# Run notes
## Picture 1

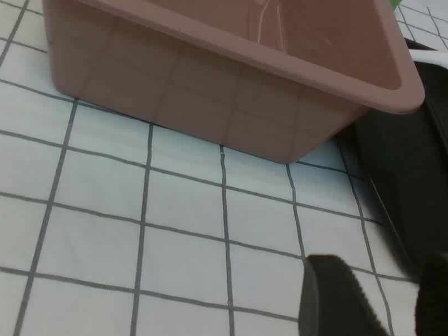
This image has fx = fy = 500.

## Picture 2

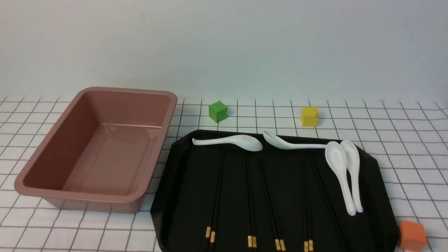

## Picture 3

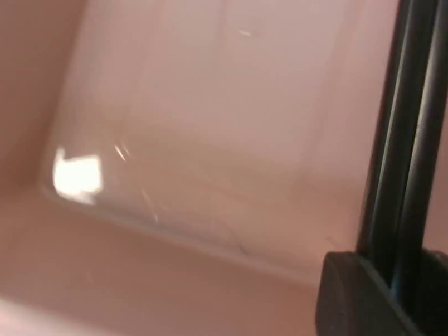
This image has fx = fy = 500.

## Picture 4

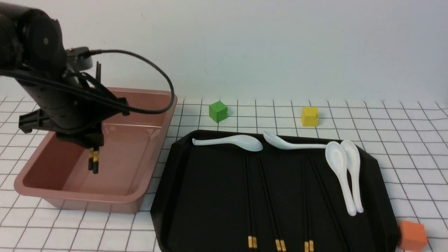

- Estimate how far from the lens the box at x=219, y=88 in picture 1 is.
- The camera is separated from the box at x=219, y=88 in picture 1 by 27.1 centimeters.
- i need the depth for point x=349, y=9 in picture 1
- The camera sees point x=349, y=9 in picture 1 at a depth of 36.9 centimeters.
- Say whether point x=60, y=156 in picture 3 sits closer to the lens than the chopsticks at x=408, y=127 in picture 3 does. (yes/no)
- No.
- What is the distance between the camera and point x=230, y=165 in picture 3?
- Point x=230, y=165 in picture 3 appears at a camera distance of 27.2 centimeters.
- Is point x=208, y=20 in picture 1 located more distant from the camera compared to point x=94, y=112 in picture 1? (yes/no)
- Yes.
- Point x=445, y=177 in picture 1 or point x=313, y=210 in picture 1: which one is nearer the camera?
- Between point x=445, y=177 in picture 1 and point x=313, y=210 in picture 1, the one closer to the camera is point x=313, y=210 in picture 1.
